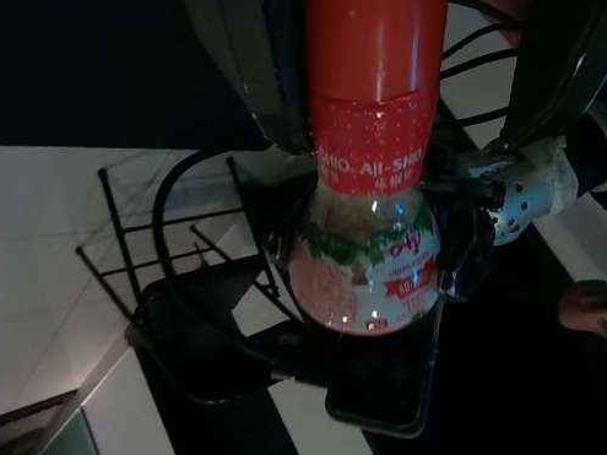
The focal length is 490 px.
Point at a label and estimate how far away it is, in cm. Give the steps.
Pixel: (370, 146)
Opposite edges: (316, 146), (427, 141)
Apparent size = √((427 − 316)² + (146 − 141)²) = 111 px
True size ≈ 2.3 cm
Distance from the camera = focal length × true size ÷ apparent size = 490 × 2.3 ÷ 111 = 10.2 cm
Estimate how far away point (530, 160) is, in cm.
30.6
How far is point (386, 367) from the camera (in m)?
0.20
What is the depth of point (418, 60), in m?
0.09
